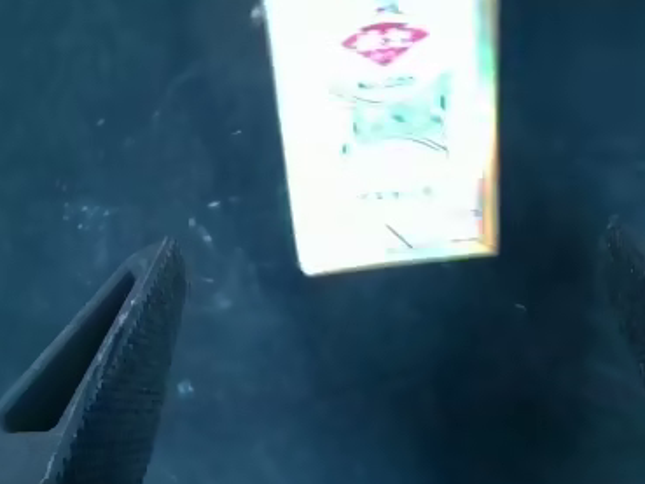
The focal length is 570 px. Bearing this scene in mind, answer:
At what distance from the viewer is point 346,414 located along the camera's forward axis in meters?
0.213

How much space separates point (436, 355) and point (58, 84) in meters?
0.154

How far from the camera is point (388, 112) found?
0.532 ft

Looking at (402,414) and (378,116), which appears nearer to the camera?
(378,116)

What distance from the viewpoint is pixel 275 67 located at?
6.23 inches

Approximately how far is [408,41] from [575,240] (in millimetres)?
92

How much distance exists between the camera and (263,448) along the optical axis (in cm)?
21.5

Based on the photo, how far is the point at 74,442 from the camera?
74 millimetres

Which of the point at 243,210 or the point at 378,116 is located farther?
the point at 243,210

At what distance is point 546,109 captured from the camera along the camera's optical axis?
178 mm

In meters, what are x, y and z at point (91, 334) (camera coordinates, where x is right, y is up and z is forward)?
(-0.038, -0.015, 0.093)

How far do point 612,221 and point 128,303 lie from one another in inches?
6.43

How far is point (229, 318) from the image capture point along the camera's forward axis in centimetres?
20.0

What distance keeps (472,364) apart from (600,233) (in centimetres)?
6.5

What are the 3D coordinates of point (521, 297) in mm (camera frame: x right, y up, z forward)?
(72, -20, 200)

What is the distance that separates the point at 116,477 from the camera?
86mm

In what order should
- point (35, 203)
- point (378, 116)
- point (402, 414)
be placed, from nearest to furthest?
1. point (378, 116)
2. point (35, 203)
3. point (402, 414)

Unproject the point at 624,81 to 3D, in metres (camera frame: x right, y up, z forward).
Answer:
(0.096, 0.051, 0.176)

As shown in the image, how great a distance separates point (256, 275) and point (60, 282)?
6.6 cm

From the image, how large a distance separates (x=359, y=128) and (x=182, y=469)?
14.6cm

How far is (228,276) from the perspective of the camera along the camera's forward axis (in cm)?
19.5

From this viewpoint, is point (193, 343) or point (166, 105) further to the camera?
point (193, 343)

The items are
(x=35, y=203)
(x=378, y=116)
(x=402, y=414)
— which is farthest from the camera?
(x=402, y=414)
